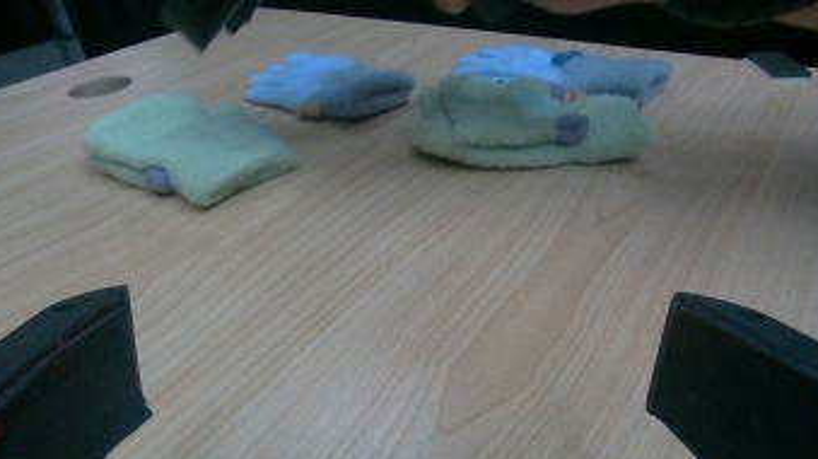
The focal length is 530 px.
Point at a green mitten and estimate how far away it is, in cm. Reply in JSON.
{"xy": [172, 148], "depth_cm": 26.9}
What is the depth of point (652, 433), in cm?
14.3
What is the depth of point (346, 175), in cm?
27.1
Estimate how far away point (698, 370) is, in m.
0.08
